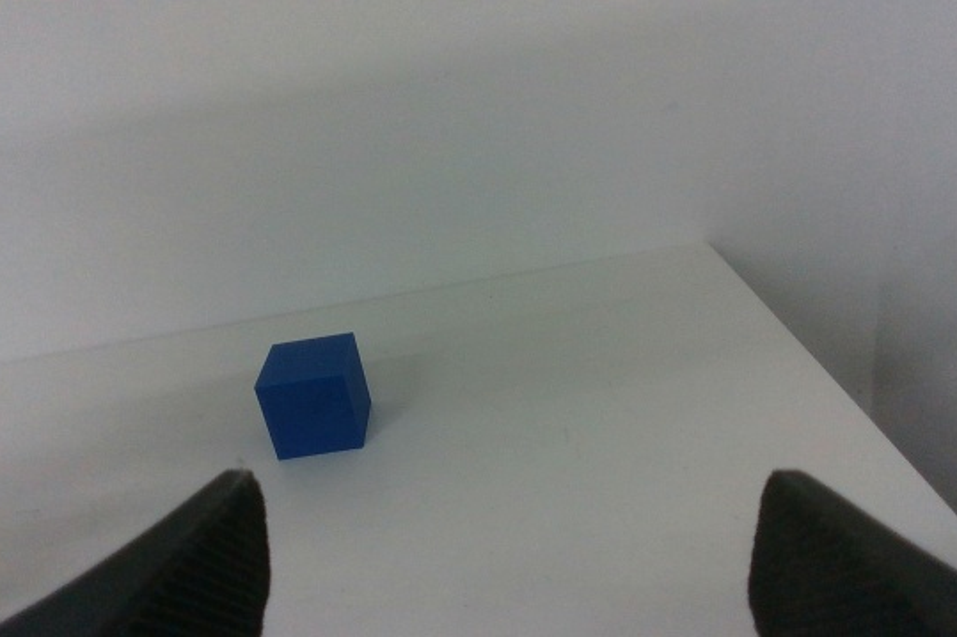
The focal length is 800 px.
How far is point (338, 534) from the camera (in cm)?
40.2
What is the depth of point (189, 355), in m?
0.62
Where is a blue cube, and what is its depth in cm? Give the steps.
Pixel: (313, 396)
Opposite edges: (304, 341), (322, 453)
Span in the image = √((322 − 304)² + (453 − 341)²) = 113 px
Actual span ≈ 6.7 cm
Depth = focal length × actual span ÷ span in the image = 800 × 6.7 ÷ 113 = 47.4 cm
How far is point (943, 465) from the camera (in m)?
0.62
